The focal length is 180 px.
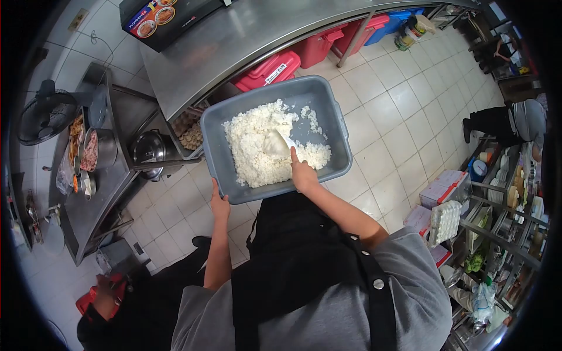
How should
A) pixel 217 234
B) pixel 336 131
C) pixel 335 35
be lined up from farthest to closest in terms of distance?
pixel 335 35 > pixel 336 131 > pixel 217 234

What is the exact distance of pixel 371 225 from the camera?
351mm

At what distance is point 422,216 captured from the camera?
1.190 metres

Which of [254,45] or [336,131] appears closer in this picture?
[254,45]

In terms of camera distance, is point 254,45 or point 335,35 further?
point 335,35

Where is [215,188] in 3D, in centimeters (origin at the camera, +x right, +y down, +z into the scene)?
(-22.7, 5.2, 59.6)

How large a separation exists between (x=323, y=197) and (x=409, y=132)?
1.382 meters

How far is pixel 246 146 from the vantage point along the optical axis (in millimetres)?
666

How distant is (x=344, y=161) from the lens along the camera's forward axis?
2.014 feet

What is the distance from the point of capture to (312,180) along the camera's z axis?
48.9cm

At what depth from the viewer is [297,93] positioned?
2.195 ft

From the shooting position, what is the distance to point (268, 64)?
705 millimetres

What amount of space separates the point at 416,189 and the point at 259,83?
158.0 cm

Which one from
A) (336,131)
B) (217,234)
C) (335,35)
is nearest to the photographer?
(217,234)

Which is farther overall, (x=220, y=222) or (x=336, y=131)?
(x=336, y=131)

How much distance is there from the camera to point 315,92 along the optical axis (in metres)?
0.639

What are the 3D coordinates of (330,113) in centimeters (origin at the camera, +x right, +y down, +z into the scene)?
(18.6, -22.3, 63.5)

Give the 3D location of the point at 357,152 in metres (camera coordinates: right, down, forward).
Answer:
(0.605, -0.159, 1.329)

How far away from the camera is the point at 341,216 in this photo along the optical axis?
1.266 feet

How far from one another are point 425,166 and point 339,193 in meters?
0.927

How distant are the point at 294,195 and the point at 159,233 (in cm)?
171.7

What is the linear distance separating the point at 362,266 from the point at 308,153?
55.2cm

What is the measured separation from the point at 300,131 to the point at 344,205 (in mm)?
409
